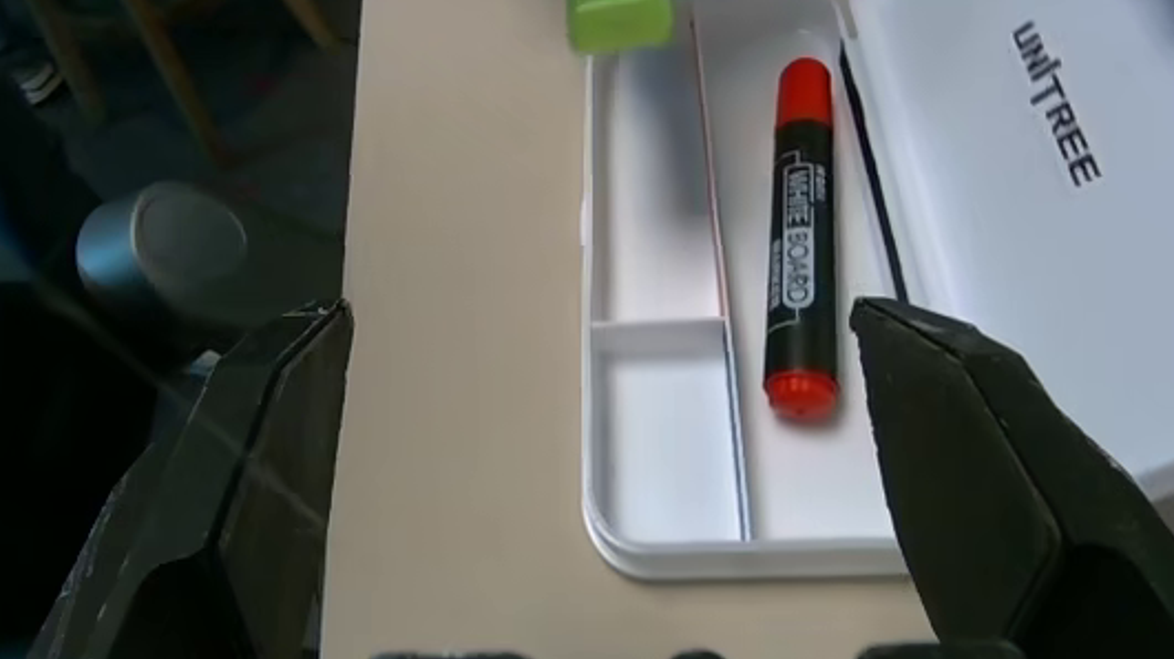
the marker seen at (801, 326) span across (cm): 1.6
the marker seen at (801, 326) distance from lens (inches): 8.4
